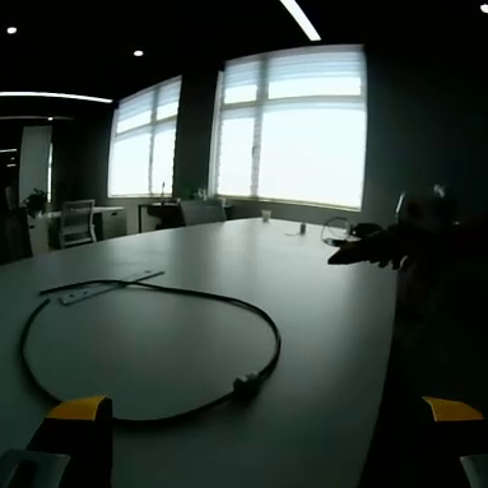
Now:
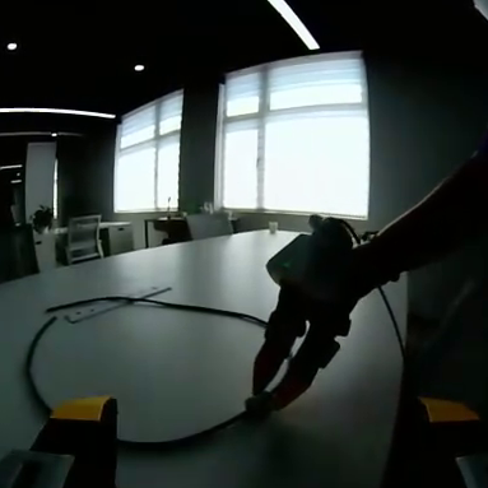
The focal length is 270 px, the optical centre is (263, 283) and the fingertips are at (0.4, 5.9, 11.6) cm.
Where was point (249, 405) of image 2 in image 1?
[236, 386]
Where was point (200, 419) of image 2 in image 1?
[191, 399]
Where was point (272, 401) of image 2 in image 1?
[260, 383]
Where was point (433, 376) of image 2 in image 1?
[419, 369]
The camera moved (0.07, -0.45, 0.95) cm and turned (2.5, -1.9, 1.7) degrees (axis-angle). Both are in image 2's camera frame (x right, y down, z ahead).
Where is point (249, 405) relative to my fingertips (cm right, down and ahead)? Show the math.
In image 1: (236, 386)
Lens distortion: small
Without the rotation = (236, 386) rotated by (-2.5, 1.9, -1.7) degrees = (248, 400)
Parallax in y = 400 - 405 = -5 px, too small to triangulate
Estimated depth ≈ 27.1 cm
Right of the camera ≈ -1.5 cm
Down from the camera ≈ 13.2 cm
From the fingertips = (right, down, depth) - fingertips = (-1.5, 13.2, 27.1) - (0.4, 5.9, 11.6) = (-1.9, 7.3, 15.5) cm
Between the fingers? no
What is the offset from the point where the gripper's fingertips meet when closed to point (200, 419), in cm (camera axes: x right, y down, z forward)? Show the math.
In image 1: (191, 399)
Lens distortion: too large to triangulate
Estimated depth ≈ 26.2 cm
Right of the camera ≈ -6.8 cm
Down from the camera ≈ 14.8 cm
From the fingertips = (right, down, depth) - fingertips = (-6.8, 14.8, 26.2) - (0.4, 5.9, 11.6) = (-7.2, 8.9, 14.6) cm
Between the fingers? no
